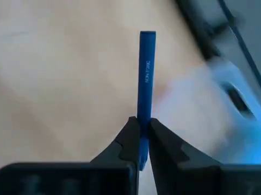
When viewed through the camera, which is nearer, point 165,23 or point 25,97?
point 25,97

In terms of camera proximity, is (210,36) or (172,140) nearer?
(172,140)

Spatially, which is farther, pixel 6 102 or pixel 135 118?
pixel 6 102

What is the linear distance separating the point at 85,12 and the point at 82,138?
156mm

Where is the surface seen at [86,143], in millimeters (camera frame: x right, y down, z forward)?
(-55, 57, 216)

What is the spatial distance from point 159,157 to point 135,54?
0.191m

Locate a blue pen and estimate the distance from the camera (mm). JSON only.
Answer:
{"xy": [147, 81], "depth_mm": 91}

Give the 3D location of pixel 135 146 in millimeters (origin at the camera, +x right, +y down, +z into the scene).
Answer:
(2, 19, 71)

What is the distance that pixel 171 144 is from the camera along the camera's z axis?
72 millimetres

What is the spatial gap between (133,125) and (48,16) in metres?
0.179

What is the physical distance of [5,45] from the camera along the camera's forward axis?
17.9cm

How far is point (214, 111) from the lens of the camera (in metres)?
0.313

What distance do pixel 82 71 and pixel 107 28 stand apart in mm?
67

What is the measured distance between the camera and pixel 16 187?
35 mm

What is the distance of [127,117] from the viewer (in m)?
0.241

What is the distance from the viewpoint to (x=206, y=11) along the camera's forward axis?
11.47 inches

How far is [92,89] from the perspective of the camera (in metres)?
0.220

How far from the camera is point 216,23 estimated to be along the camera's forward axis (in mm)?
298
